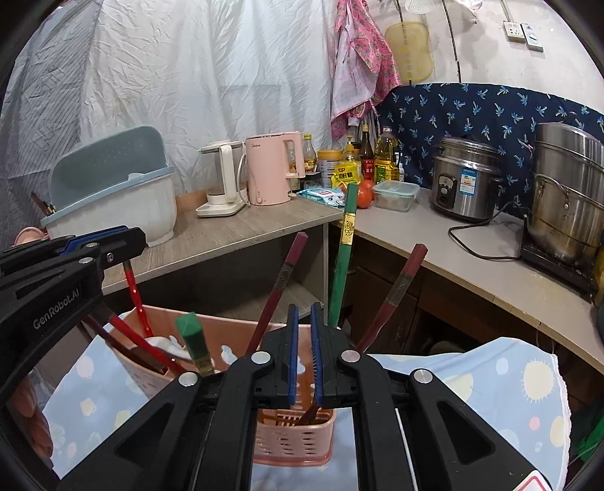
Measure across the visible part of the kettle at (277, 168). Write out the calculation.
Real span ≈ 17.7 cm
Endpoints: (248, 171), (304, 166)
Span in pixels = √((304 - 248)² + (171 - 166)²) = 56 px
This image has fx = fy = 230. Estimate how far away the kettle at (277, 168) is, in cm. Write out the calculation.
Distance from the camera = focal length × real span / span in pixels = 230 × 17.7 / 56 = 72.7 cm
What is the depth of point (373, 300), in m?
0.820
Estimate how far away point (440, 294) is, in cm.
52.1
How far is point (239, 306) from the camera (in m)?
0.821
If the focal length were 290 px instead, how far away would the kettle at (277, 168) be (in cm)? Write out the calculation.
Distance from the camera = focal length × real span / span in pixels = 290 × 17.7 / 56 = 91.7 cm
